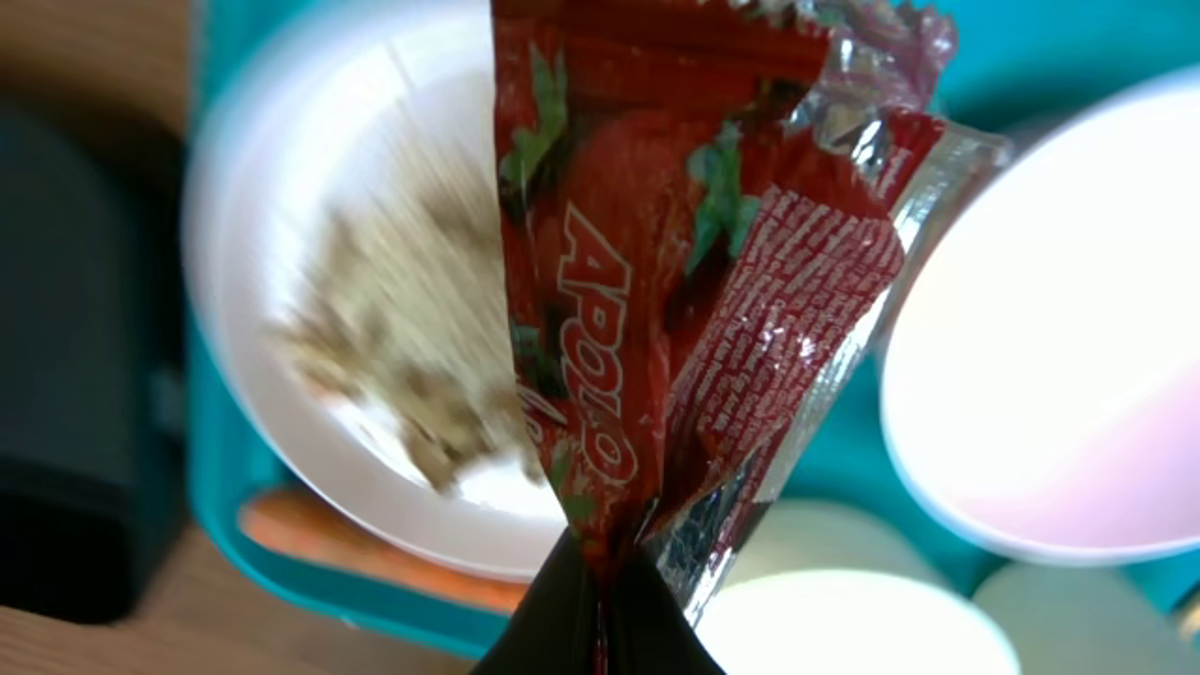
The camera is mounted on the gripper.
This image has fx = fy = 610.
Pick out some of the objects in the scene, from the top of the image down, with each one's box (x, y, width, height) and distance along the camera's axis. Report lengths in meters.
1. white plate: [186, 0, 378, 581]; 0.170 m
2. blue tray: [189, 0, 1011, 658]; 0.156 m
3. white plate: [881, 69, 319, 495]; 0.189 m
4. white cup: [698, 502, 322, 173]; 0.177 m
5. white cup: [975, 564, 225, 111]; 0.200 m

